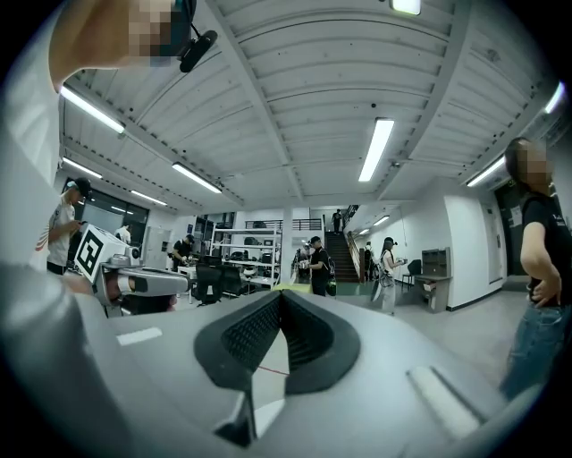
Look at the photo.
depth reading for point (206, 295):
1.93m
point (259, 215) distance from viewpoint:
5.55m
point (241, 204) to point (189, 175) depth separation:
1.97m
depth difference (point (235, 158) farther than point (283, 139)):
0.45m
sensor-to-point (180, 134) distance:
1.53m
estimated 3D distance, point (235, 158) to point (189, 175):
0.93m
